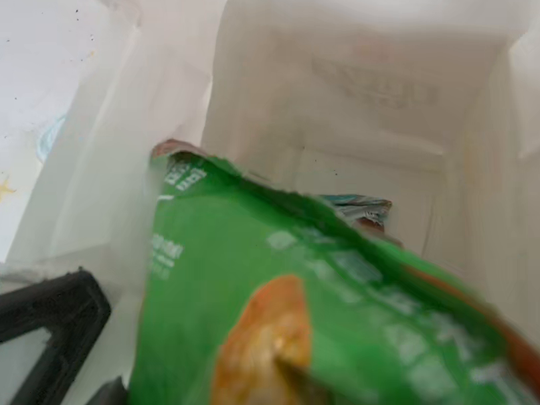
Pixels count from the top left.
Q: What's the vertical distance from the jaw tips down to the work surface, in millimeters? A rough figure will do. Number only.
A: 255
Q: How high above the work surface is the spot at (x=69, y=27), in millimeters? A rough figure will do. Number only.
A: 0
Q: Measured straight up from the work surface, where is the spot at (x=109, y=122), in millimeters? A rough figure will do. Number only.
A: 243
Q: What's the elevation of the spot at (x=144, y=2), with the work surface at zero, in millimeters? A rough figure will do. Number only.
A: 249
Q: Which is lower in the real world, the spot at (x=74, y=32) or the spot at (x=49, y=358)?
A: spot at (x=74, y=32)
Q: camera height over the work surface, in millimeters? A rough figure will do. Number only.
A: 359
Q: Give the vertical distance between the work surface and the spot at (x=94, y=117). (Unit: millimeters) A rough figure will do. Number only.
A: 246
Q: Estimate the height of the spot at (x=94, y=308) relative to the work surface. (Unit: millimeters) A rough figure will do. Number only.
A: 234
